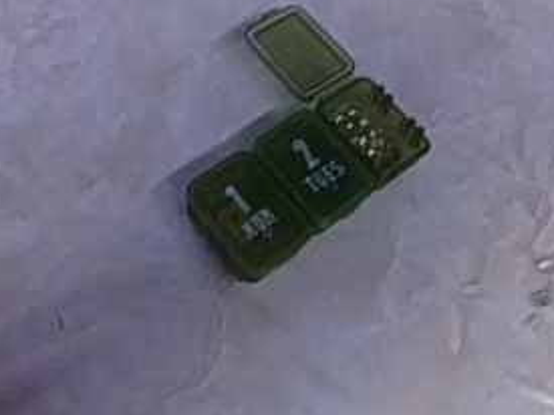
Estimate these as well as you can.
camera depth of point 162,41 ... 293 mm
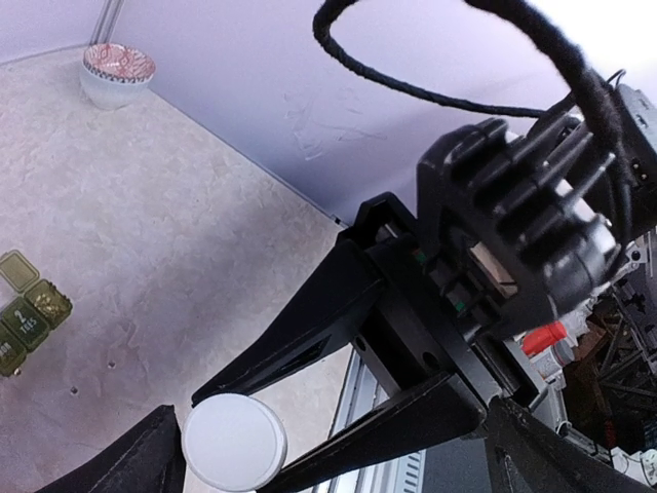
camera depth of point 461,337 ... 108 mm
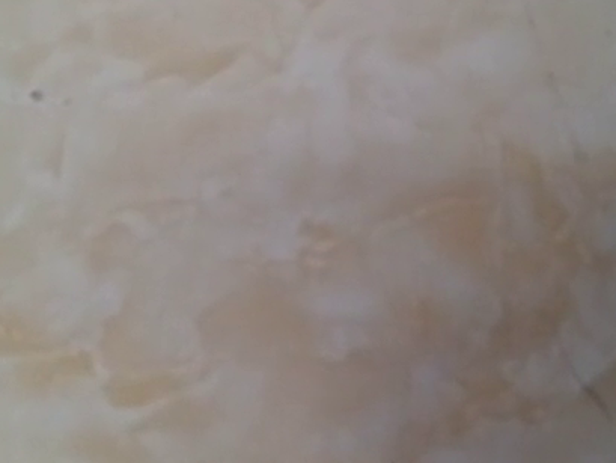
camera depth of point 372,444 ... 139 mm
